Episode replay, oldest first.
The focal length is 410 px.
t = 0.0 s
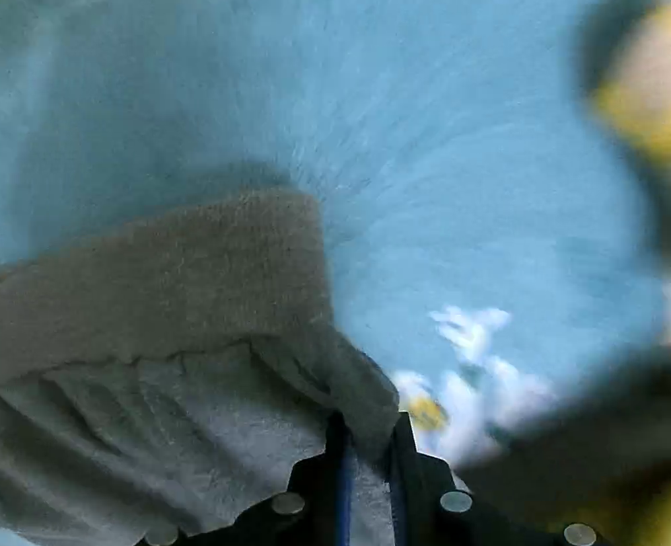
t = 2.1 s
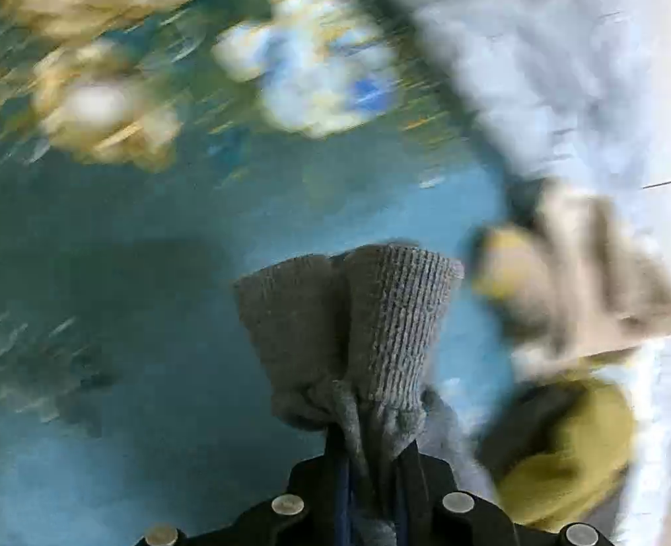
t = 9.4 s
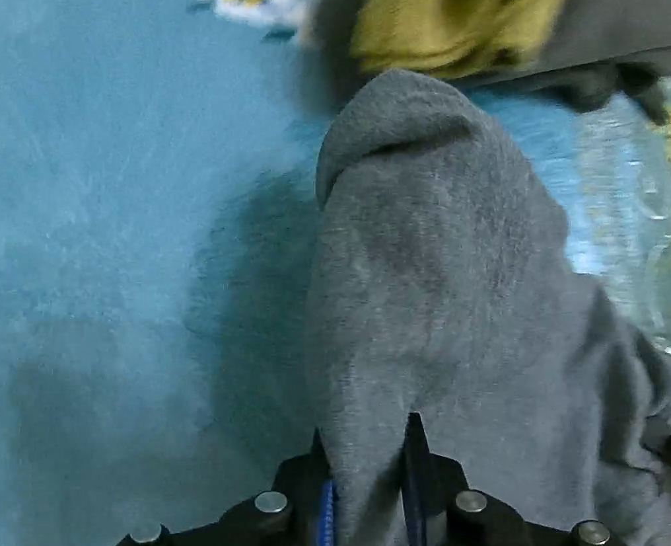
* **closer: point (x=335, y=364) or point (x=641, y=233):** point (x=335, y=364)
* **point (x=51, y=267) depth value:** 0.167 m
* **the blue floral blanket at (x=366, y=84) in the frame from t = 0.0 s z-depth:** 0.128 m
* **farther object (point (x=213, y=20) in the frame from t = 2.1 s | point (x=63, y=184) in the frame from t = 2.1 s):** point (x=213, y=20) in the frame from t = 2.1 s
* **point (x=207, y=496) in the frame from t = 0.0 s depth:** 0.144 m
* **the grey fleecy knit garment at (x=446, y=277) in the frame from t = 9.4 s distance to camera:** 0.119 m
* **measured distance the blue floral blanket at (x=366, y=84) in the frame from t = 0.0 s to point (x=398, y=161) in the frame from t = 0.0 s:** 0.030 m
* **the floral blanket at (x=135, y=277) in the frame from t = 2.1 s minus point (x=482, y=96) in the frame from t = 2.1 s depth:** -0.232 m
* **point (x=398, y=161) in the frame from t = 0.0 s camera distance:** 0.140 m
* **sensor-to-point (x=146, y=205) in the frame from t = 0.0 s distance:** 0.130 m
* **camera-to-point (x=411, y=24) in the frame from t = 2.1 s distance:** 0.444 m
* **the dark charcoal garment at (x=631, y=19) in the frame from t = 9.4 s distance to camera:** 0.172 m
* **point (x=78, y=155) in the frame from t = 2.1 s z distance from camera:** 0.223 m
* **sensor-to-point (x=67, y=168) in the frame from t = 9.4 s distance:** 0.176 m
